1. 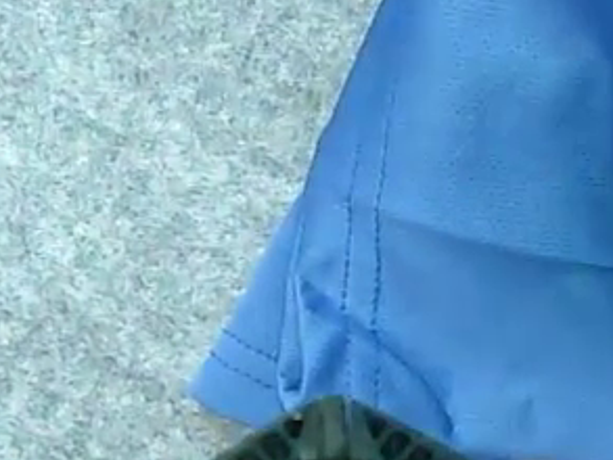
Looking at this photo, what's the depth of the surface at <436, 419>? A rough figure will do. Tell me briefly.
8 inches from the camera.

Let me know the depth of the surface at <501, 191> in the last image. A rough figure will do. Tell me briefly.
Its depth is about 7 inches.

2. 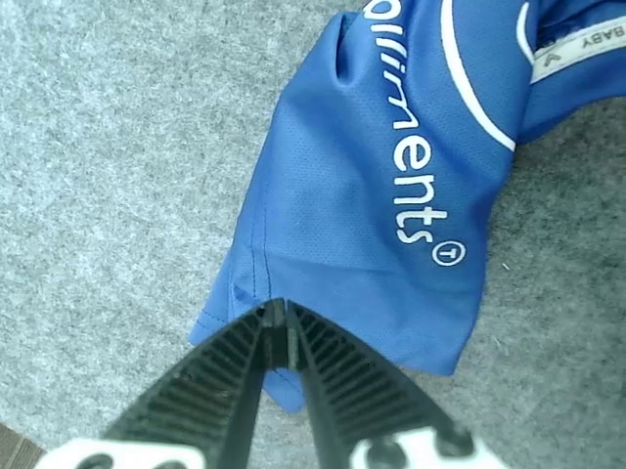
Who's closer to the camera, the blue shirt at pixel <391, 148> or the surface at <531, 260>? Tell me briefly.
The blue shirt at pixel <391, 148> is nearer the lens.

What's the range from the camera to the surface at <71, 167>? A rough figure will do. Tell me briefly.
Estimated at 9 inches.

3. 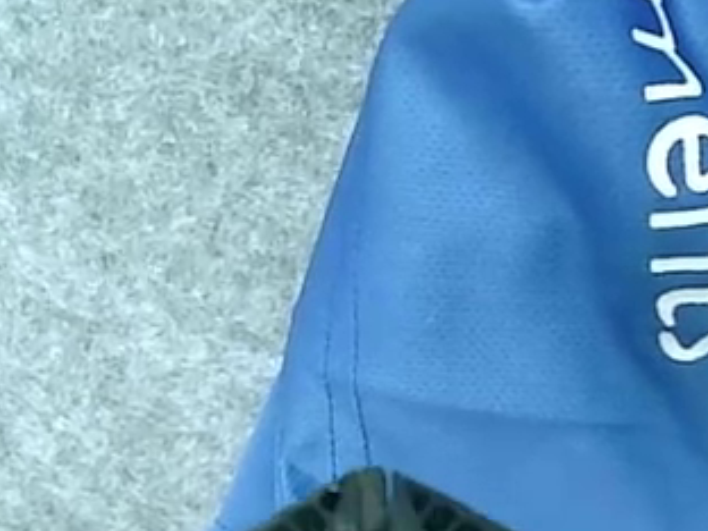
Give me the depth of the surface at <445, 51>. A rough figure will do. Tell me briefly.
7 inches or so.

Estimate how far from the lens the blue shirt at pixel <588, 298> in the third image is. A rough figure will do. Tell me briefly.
About 7 inches.

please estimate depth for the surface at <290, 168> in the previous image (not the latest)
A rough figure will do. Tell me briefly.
Somewhere near 7 inches.

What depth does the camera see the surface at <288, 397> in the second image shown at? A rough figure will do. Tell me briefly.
It's roughly 9 inches from the lens.

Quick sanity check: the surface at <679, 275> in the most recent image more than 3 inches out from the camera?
yes

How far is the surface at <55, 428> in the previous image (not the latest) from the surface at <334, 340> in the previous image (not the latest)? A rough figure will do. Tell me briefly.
I get 9 inches.

